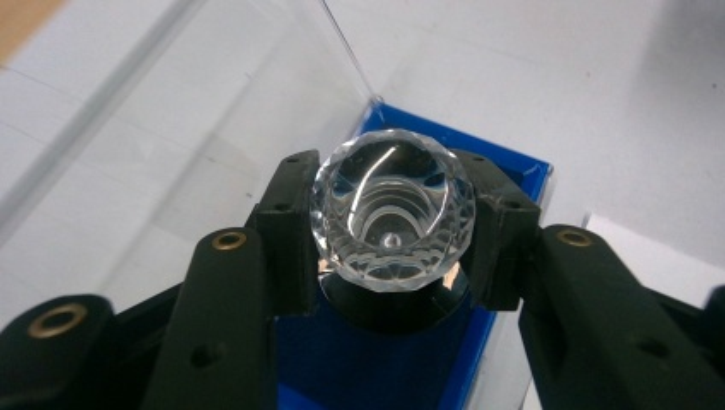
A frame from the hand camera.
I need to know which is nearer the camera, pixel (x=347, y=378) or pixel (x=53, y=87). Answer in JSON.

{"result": "pixel (x=347, y=378)"}

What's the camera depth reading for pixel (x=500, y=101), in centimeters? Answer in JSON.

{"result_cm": 18.7}

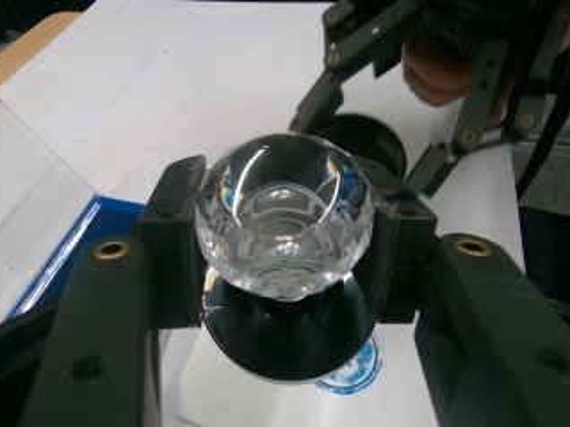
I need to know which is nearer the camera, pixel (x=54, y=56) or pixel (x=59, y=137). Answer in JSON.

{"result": "pixel (x=59, y=137)"}

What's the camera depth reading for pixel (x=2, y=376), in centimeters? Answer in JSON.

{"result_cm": 5.9}

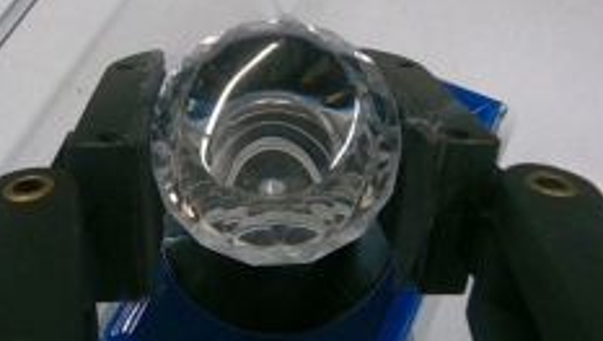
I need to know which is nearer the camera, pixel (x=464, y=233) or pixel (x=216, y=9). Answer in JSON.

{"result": "pixel (x=464, y=233)"}

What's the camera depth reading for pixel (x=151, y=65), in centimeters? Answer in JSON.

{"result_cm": 10.3}

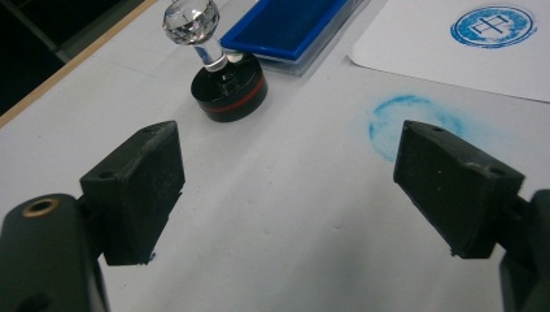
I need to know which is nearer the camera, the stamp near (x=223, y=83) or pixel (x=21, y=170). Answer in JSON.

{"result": "stamp near (x=223, y=83)"}

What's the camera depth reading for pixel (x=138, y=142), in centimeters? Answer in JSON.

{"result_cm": 8.6}

